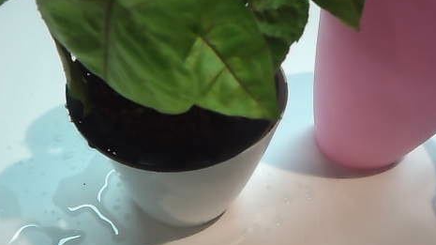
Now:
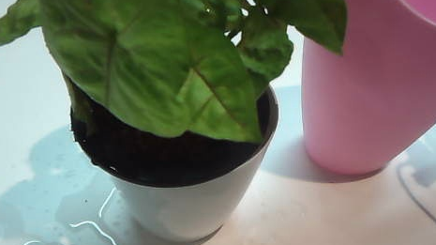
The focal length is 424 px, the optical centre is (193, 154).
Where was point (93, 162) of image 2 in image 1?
[90, 146]
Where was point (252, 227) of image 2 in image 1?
[257, 211]
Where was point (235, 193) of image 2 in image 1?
[241, 178]
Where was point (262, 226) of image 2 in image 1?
[266, 211]
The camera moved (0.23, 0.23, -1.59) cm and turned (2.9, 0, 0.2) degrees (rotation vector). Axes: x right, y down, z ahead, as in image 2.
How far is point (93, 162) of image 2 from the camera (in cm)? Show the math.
Match in image 1: (90, 146)
Lens distortion: small
With the camera's turn undone = (90, 146) rotated by (-2.9, 0, -0.2) degrees = (90, 168)
Disparity in y = 168 − 162 = 6 px, too small to triangulate
Depth by eye ≈ 25.7 cm
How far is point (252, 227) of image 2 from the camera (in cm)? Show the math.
Match in image 1: (257, 211)
Lens distortion: small
With the camera's turn undone = (257, 211) rotated by (-2.9, 0, -0.2) degrees = (258, 233)
Disparity in x = 258 − 252 = 6 px, too small to triangulate
Depth by eye ≈ 37.6 cm
